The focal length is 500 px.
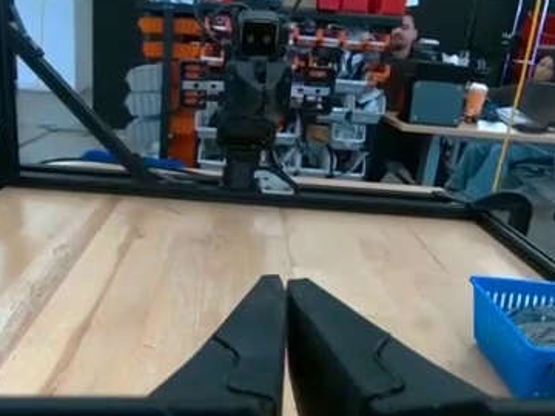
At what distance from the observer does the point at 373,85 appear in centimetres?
228.2

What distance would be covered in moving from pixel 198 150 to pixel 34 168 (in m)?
1.777

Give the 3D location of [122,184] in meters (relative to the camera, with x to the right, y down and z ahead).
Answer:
(-0.231, -0.035, 0.729)

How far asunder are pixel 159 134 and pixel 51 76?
1.899 meters

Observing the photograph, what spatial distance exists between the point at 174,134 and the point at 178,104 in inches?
6.20

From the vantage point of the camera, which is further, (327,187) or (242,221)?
(327,187)

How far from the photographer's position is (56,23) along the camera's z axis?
142.48 inches

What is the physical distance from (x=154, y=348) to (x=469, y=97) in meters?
2.300

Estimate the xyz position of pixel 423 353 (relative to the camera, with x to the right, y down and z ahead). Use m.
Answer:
(0.123, 0.124, 0.440)

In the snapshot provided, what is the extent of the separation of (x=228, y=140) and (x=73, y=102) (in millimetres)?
229

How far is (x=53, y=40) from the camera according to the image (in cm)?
364.5

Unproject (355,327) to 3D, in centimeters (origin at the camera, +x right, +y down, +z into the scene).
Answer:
(1.2, 1.9, 8.1)

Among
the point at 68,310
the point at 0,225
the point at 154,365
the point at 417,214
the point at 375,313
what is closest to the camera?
the point at 154,365

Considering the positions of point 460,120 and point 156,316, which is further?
point 460,120

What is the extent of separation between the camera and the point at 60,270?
0.494 meters

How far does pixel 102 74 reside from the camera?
9.474ft

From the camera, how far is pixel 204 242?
0.602 metres

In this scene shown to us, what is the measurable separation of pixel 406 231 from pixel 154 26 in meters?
2.038

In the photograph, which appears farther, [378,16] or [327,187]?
[378,16]

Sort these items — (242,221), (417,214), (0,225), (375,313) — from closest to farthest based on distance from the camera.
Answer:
(375,313) < (0,225) < (242,221) < (417,214)

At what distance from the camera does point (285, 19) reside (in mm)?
575

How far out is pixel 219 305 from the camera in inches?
18.50

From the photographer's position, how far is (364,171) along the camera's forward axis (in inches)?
95.95
